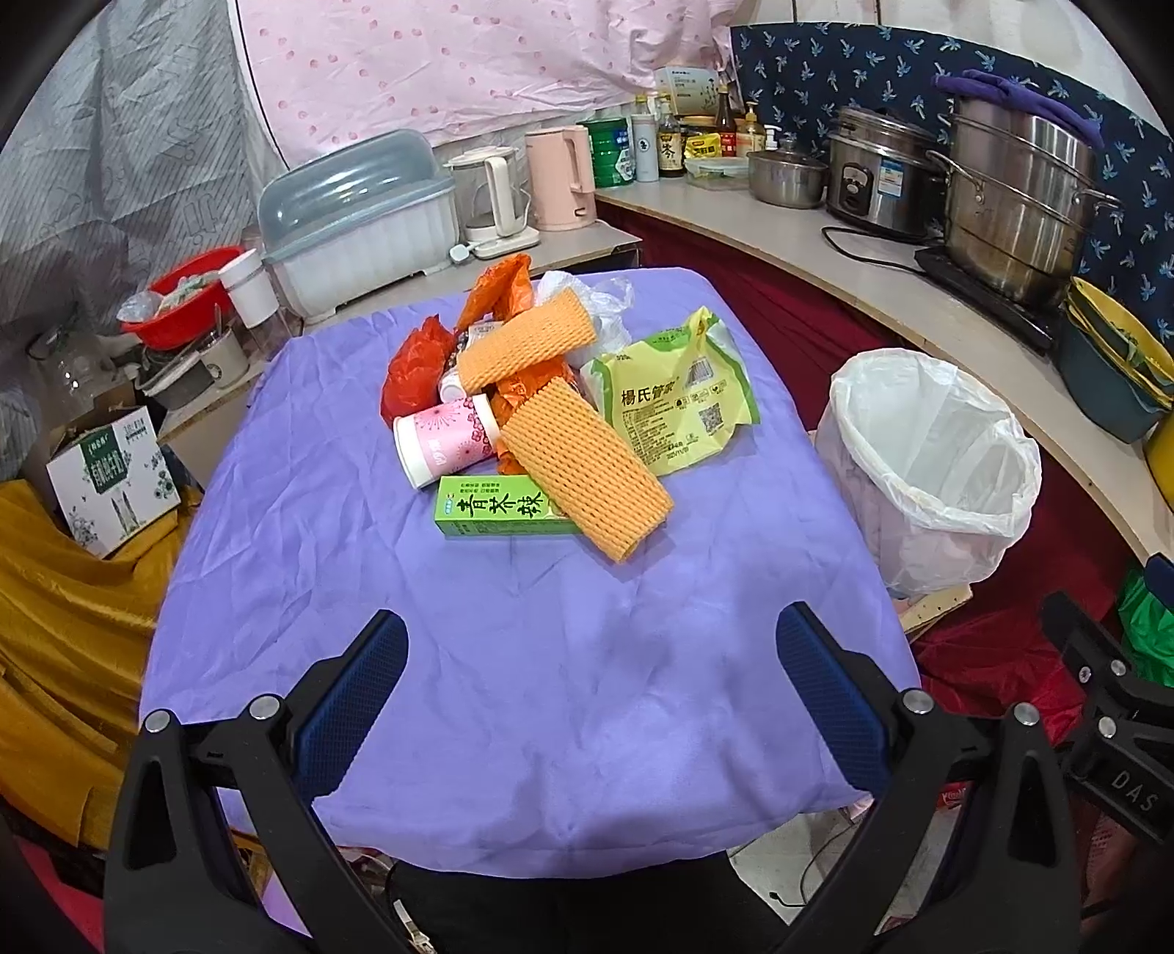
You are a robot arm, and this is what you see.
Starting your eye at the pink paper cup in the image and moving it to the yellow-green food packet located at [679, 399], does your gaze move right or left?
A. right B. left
A.
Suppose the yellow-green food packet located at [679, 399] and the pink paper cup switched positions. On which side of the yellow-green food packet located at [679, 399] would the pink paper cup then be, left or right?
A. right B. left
A.
